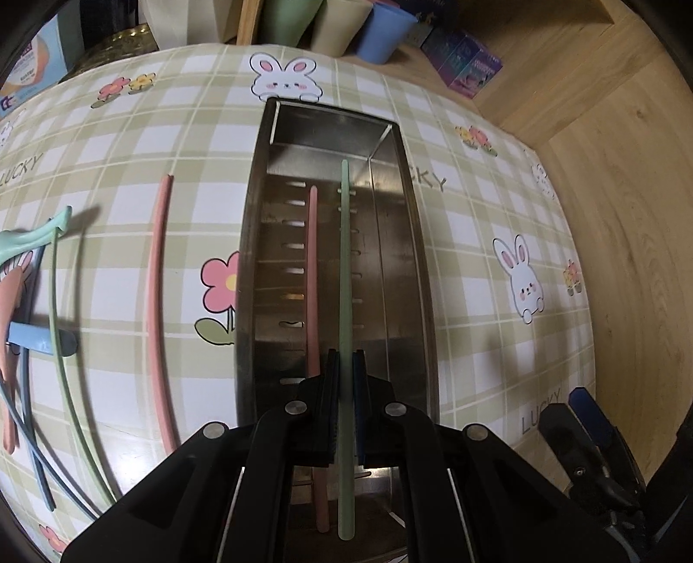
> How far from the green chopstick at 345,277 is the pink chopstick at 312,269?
About 2.7 cm.
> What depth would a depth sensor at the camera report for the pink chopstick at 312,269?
That's 16.1 cm.
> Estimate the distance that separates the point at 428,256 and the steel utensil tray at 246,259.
Approximately 13.6 cm.
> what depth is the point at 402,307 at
That's 15.2 cm.
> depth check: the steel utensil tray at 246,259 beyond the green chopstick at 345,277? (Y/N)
N
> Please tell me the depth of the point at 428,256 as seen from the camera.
19.5 cm from the camera.
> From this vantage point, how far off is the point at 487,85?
Approximately 34.0 cm.
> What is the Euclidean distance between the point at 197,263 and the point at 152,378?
Straight line: 7.2 cm.
